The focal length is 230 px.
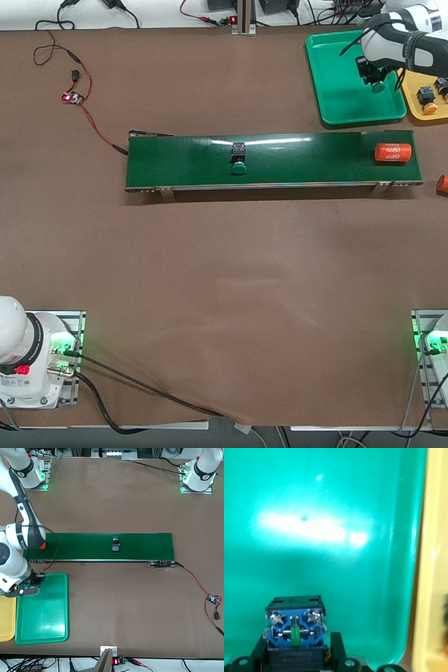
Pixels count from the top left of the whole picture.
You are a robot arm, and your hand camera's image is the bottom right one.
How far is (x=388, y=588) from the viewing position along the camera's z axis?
10.93 inches

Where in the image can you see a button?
(296,633)

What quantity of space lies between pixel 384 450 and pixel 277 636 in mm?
236

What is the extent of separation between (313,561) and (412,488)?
0.14 m

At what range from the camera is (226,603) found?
0.25 metres

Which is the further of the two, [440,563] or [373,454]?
[440,563]

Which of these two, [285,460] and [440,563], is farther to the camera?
[440,563]

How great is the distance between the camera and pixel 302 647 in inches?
5.05

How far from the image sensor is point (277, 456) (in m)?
0.25

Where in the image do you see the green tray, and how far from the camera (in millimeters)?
[246, 539], 251 millimeters

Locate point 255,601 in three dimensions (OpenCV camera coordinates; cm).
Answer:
(-9.5, 4.8, 25.7)

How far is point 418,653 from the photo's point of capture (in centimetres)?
26.7

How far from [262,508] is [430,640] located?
0.858 ft

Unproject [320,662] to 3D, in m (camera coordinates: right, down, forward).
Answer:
(-0.009, 0.059, 0.128)

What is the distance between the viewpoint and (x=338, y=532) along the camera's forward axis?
0.870 ft

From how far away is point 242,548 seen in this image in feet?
0.82

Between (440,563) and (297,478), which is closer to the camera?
(297,478)

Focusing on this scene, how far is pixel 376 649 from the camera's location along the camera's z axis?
0.28m

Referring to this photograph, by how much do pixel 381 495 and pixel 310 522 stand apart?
8.9 cm
